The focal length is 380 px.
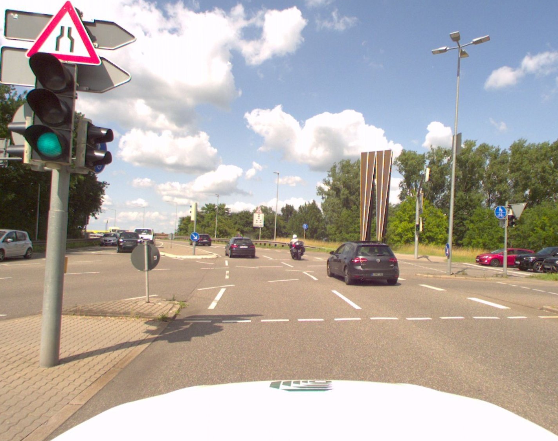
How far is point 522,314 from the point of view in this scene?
7.65m

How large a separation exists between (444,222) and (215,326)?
242ft

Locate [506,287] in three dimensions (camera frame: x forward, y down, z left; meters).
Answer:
(12.42, 2.25, -7.69)

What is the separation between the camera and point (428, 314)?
7595mm

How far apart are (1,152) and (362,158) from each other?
36.0 meters

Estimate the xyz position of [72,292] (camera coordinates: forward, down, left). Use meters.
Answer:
(9.89, 1.82, 5.22)

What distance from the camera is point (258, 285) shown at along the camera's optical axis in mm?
12377

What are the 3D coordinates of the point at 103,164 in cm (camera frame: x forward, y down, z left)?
(474, -66, 211)

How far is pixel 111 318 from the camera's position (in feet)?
22.4

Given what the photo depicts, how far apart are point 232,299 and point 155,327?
3099 millimetres

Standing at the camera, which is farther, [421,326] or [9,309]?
[9,309]

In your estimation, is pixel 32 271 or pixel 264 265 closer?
pixel 32 271

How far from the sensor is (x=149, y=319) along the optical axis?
6.97 metres

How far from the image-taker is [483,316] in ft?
24.0

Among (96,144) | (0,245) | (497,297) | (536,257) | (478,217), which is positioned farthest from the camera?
(478,217)

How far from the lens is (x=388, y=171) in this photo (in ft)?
147

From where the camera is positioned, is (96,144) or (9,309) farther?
(9,309)

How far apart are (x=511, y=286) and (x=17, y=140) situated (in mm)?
14395

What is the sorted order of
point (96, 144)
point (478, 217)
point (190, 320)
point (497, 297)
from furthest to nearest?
point (478, 217), point (497, 297), point (190, 320), point (96, 144)

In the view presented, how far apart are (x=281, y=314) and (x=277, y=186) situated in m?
35.8

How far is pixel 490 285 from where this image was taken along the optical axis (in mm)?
12844

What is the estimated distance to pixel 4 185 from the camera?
3051 cm

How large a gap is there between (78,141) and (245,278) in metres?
10.5
